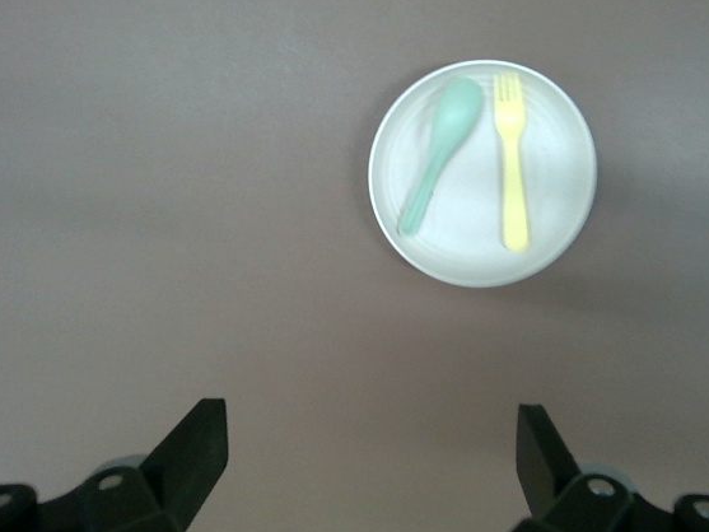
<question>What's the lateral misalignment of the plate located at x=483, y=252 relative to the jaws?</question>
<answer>0.086 meters to the right</answer>
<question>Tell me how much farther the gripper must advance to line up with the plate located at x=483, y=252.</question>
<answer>approximately 0.315 meters</answer>
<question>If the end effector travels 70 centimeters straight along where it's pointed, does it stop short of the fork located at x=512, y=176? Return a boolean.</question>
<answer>false</answer>
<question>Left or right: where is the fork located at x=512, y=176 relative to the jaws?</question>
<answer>right</answer>
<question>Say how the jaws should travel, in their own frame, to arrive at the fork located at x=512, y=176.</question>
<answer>0.109 meters to the right, 0.099 meters up and 0.297 meters forward</answer>
